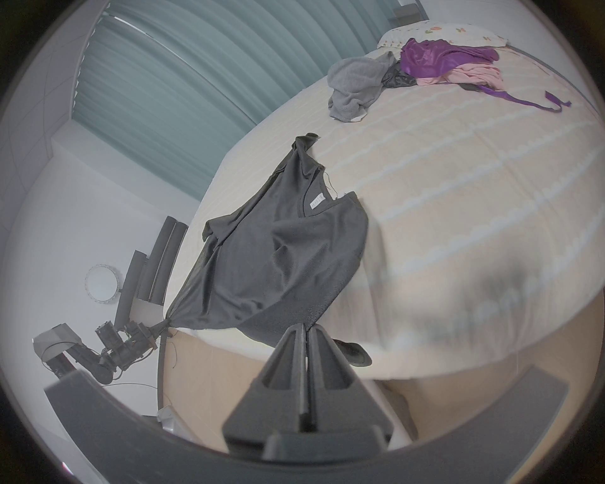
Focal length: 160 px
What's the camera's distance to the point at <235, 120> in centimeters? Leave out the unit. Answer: 132
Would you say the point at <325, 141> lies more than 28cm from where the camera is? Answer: Yes.
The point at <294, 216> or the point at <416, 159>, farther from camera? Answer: point at <294, 216>
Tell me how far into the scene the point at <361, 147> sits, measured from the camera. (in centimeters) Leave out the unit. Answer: 28
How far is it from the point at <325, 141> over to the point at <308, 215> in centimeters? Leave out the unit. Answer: 23
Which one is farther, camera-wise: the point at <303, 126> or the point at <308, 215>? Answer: point at <303, 126>
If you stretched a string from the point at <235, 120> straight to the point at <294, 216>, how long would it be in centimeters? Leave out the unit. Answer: 166
